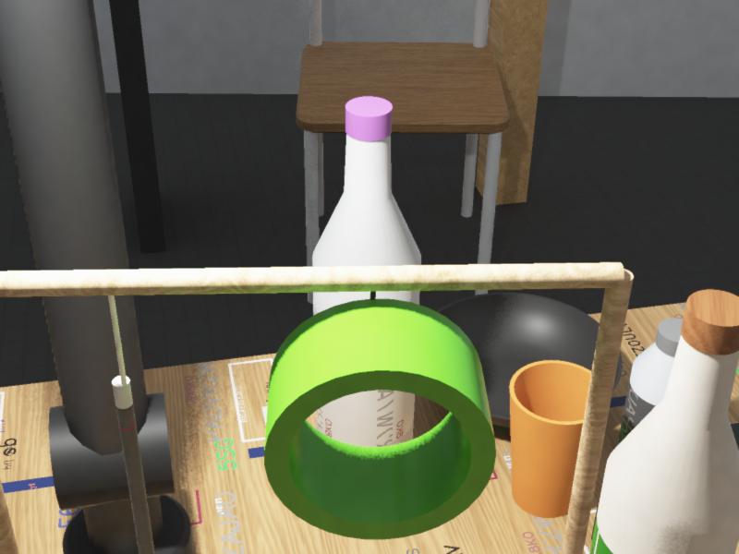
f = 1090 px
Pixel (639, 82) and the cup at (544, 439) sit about 2.80 meters from each other.
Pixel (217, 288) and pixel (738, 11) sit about 3.13 meters from each other.
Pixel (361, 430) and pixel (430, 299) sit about 1.69 meters from each other.
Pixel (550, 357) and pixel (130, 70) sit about 1.64 meters from each other.
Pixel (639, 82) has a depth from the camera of 3.37 meters.
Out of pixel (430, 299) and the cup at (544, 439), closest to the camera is the cup at (544, 439).
